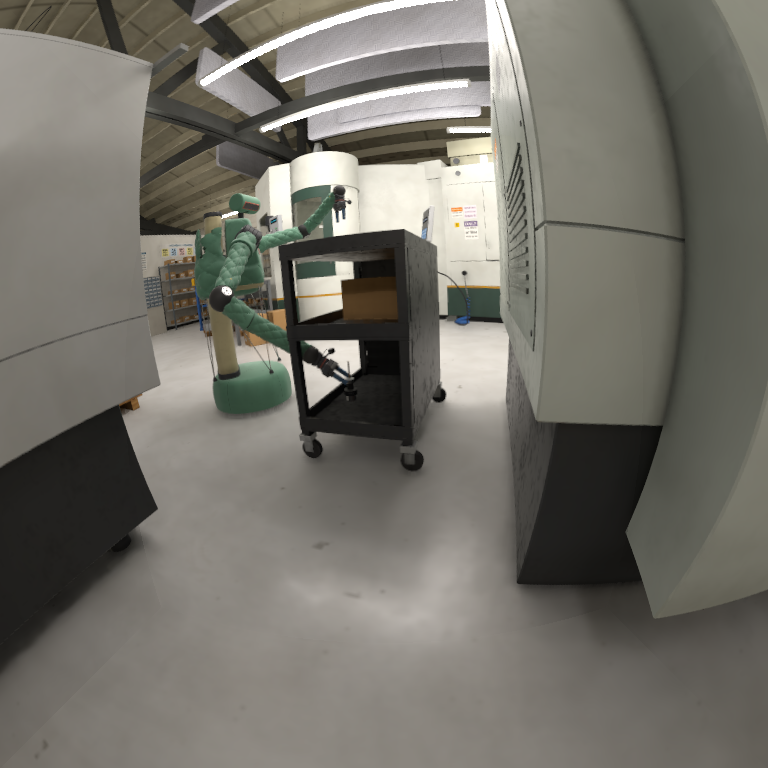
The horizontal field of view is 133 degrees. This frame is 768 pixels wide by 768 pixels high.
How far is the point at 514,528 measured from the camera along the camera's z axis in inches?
35.63

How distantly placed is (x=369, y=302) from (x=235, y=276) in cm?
64.5

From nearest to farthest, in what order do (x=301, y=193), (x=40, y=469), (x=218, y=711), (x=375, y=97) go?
(x=218, y=711) < (x=40, y=469) < (x=375, y=97) < (x=301, y=193)

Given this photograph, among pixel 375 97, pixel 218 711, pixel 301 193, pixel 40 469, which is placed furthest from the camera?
pixel 301 193

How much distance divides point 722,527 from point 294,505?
116.7cm

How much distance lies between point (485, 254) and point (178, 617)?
4.902 meters

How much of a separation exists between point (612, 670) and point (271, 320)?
4414mm

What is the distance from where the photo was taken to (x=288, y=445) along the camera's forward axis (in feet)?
4.963

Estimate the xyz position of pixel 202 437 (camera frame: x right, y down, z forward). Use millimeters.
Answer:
(-996, 294, 1607)

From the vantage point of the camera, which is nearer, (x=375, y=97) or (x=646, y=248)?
(x=646, y=248)

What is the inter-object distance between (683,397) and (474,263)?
4528 millimetres

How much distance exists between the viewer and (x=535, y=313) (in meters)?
0.536

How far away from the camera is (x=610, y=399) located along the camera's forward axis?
0.456 metres

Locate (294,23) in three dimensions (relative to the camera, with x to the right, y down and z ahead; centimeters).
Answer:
(-124.6, -502.0, 246.5)

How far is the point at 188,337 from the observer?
560.5 cm

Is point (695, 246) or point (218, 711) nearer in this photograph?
point (695, 246)

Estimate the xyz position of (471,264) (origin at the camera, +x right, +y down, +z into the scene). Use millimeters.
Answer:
(1275, -1741, 4478)

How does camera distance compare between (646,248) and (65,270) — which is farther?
(65,270)

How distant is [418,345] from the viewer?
1234mm

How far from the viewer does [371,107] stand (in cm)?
344.2

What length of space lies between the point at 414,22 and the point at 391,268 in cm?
278.2

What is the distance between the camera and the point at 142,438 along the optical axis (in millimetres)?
1590

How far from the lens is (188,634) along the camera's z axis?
55.1 cm
